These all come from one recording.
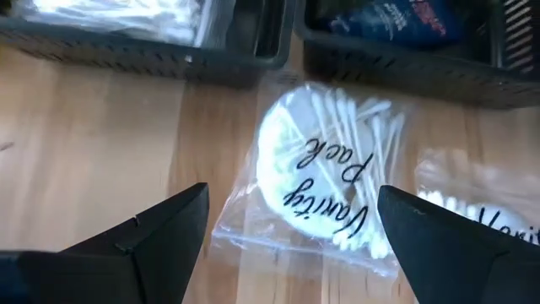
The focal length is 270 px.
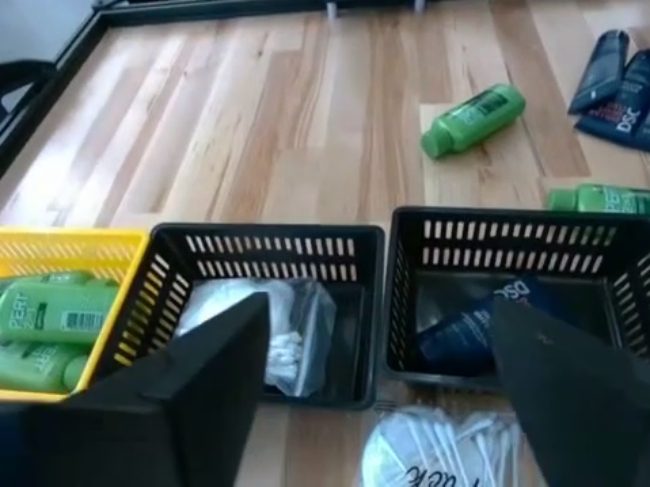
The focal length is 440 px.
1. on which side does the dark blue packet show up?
right
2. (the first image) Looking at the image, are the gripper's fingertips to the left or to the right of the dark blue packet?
left
